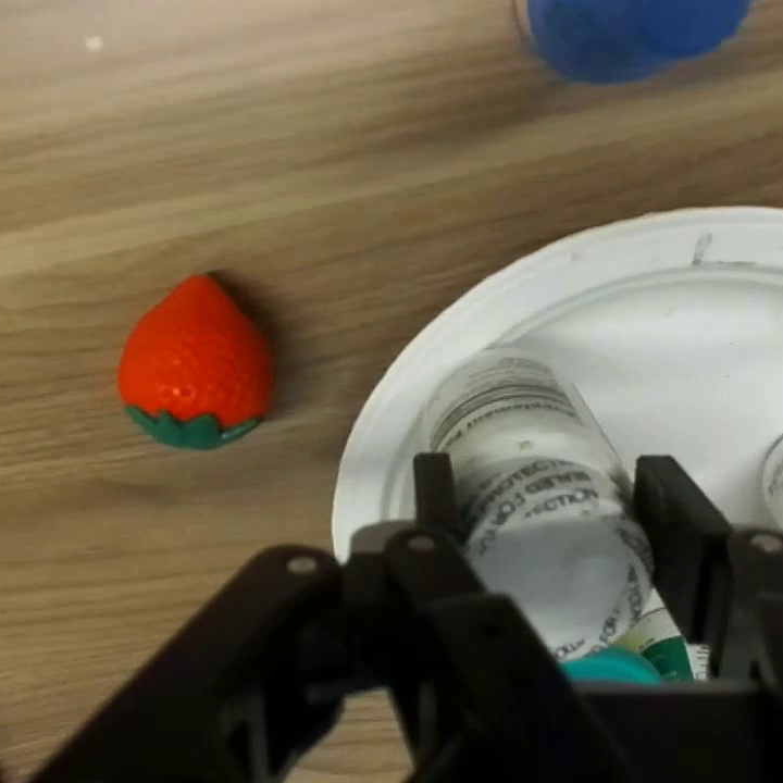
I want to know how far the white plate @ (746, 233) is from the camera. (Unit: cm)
Around 20.5 cm

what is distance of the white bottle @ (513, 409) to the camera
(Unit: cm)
Around 18.4 cm

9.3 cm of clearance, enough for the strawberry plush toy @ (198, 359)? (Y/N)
Y

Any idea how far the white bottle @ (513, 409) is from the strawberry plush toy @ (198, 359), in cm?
Around 8.6 cm

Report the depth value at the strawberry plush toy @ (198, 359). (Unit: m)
Around 0.212 m

